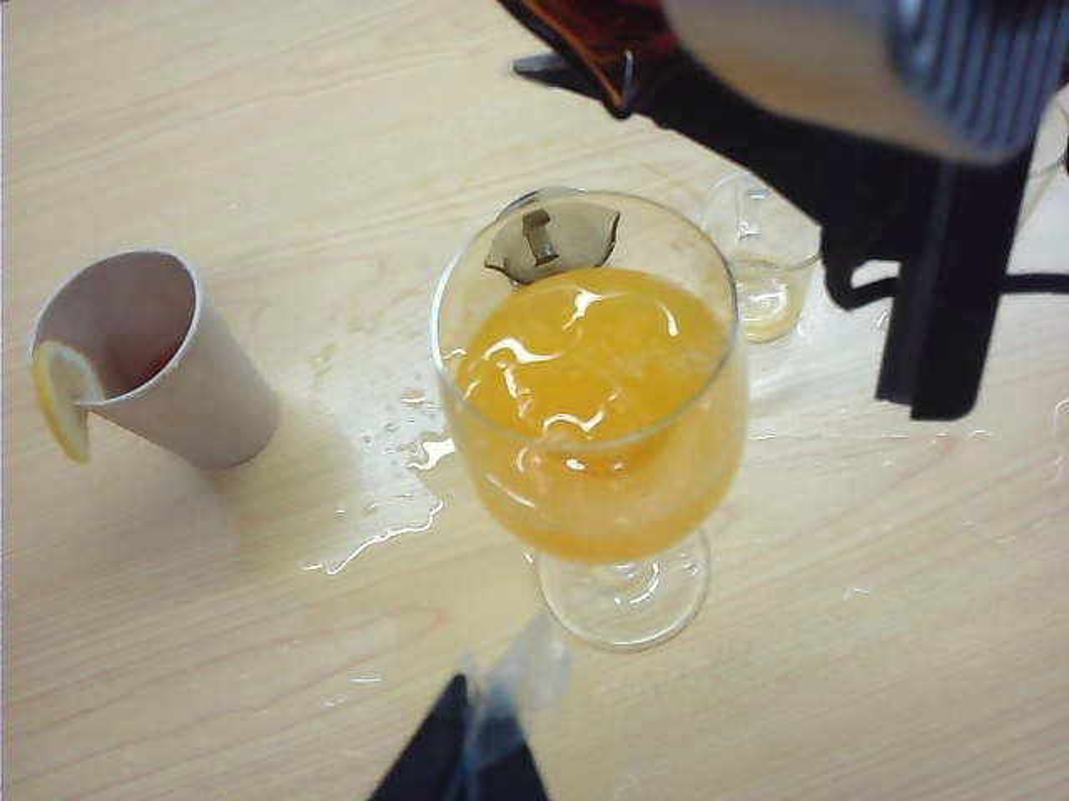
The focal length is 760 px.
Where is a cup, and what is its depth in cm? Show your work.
Pixel: (184, 387)
Edges: (109, 418), (216, 312)
Size in the image = sqrt((216 - 109)^2 + (418 - 312)^2) = 151 px
Actual size ≈ 5.9 cm
Distance from the camera = focal length * actual size / size in the image = 760 * 5.9 / 151 = 29.7 cm
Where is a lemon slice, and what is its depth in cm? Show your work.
Pixel: (64, 376)
Edges: (51, 340), (88, 449)
Size in the image = sqrt((88 - 51)^2 + (449 - 340)^2) = 115 px
Actual size ≈ 4.4 cm
Distance from the camera = focal length * actual size / size in the image = 760 * 4.4 / 115 = 29.1 cm
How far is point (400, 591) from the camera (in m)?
0.341
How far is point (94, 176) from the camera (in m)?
0.494
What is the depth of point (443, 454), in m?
0.370
